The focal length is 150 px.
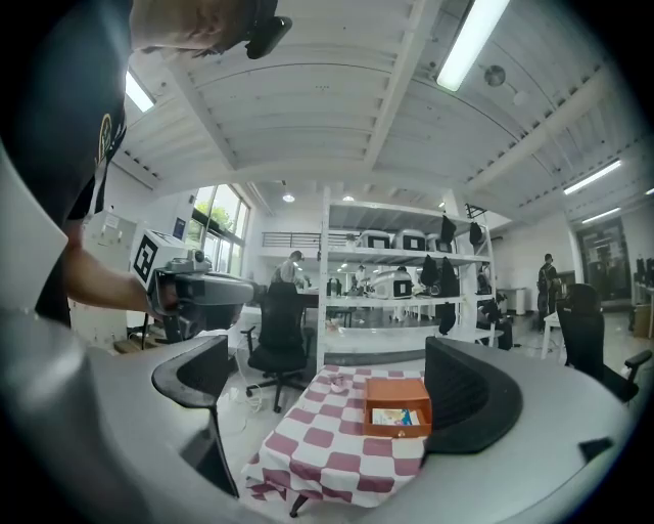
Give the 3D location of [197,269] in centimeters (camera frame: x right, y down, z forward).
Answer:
(-20.5, 1.1, 20.6)

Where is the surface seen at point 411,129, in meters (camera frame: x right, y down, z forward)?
(0.987, -1.548, 1.329)

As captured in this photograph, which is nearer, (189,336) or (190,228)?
(189,336)

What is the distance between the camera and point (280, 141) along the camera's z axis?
5.302 feet

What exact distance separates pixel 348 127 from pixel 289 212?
5.675m

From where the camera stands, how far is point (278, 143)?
164.7cm

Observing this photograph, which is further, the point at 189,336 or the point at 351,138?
the point at 351,138

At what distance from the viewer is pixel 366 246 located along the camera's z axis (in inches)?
54.15

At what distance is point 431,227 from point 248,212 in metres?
6.936

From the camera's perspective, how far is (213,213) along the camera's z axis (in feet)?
13.454

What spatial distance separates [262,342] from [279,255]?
531.1 centimetres

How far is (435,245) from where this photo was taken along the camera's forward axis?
1353 mm

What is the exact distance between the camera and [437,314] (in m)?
3.349

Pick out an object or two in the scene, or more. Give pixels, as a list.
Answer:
- container (400, 404)

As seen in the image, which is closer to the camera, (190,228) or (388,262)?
(388,262)

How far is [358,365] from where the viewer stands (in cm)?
166.3

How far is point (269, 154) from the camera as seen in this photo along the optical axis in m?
1.801

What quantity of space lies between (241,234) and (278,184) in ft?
8.473
